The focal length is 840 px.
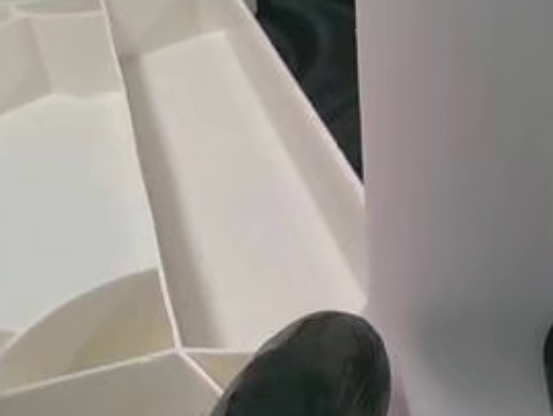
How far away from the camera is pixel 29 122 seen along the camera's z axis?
30.9cm

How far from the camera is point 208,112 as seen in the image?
11.70 inches

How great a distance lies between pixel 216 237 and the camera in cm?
22.7

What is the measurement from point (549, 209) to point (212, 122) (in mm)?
207

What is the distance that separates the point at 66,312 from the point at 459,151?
92 mm

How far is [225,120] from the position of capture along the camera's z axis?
0.288 meters

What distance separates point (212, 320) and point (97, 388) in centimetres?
6.0

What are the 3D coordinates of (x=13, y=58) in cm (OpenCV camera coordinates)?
(-9.2, -5.2, 31.5)

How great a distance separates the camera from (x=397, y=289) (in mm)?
101

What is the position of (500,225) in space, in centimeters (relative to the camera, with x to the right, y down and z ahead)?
(2.5, 0.2, 9.1)

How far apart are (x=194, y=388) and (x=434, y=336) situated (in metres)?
0.057

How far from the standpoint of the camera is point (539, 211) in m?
0.090

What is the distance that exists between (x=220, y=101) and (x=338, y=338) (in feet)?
0.713

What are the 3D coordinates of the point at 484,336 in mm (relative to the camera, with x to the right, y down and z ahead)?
(25, 15, 96)

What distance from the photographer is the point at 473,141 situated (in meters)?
0.088

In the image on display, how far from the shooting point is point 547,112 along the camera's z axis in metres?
0.086

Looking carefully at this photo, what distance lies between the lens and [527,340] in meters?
0.095

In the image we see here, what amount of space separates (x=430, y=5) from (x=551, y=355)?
41mm
